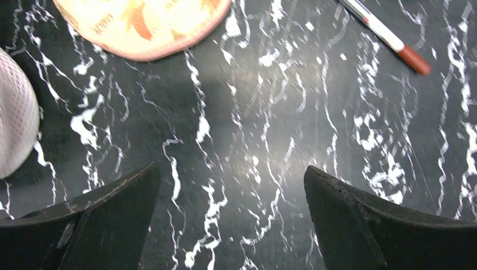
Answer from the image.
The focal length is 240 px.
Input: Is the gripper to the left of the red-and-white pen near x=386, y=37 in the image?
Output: Yes.
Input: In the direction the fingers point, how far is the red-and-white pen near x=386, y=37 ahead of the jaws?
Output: About 157 mm.
